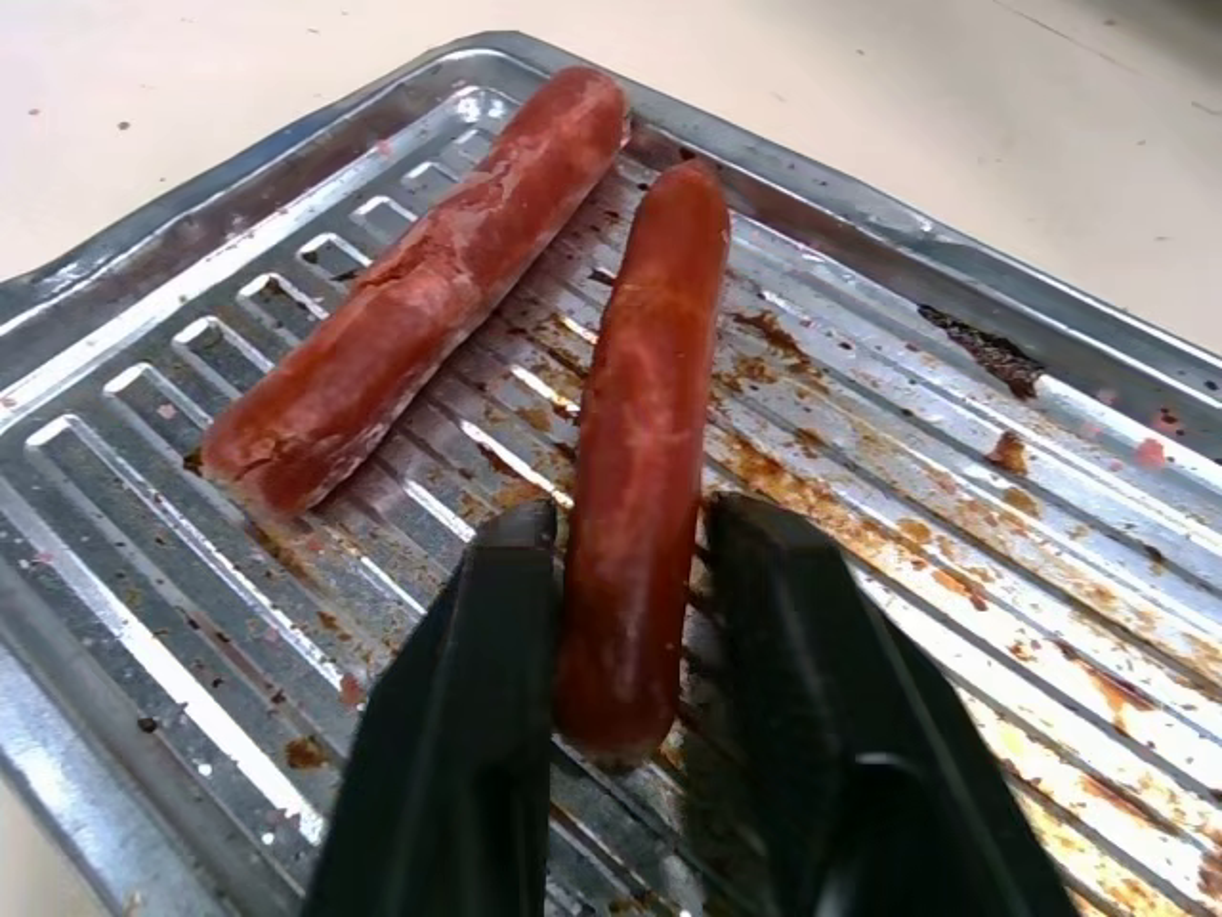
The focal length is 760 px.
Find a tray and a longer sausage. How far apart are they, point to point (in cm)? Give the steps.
Tray: at (172, 325), depth ≈ 12.4 cm
Longer sausage: at (411, 298), depth ≈ 10.7 cm
Gap across the image ≈ 4.4 cm
Depth gap = 12.4 - 10.7 = 1.7 cm
Total distance = √(gap across the image² + depth gap²) = √(4.4² + 1.7²) = 4.7 cm
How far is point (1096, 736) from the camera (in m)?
0.091
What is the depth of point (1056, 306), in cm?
12.1
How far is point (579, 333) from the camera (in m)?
0.125
